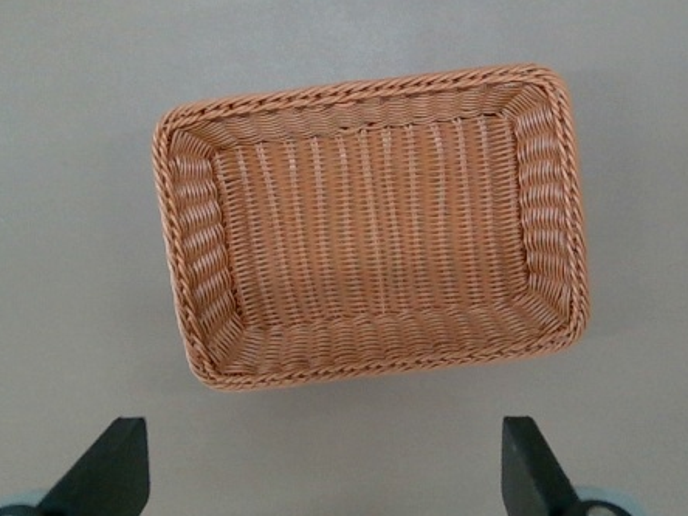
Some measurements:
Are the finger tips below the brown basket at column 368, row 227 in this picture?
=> Yes
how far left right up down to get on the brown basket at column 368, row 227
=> Right 1.3 centimeters, then up 0.7 centimeters
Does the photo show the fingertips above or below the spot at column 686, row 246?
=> Below
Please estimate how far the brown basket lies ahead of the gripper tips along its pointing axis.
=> 38.4 centimeters
